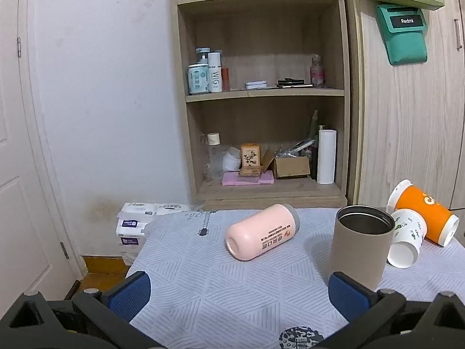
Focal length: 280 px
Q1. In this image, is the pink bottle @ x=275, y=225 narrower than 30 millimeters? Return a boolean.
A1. false

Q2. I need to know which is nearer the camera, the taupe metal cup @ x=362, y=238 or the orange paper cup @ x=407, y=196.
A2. the taupe metal cup

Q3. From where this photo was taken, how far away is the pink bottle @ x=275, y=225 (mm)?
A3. 420 millimeters

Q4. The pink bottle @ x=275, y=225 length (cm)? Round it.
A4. 12 centimeters

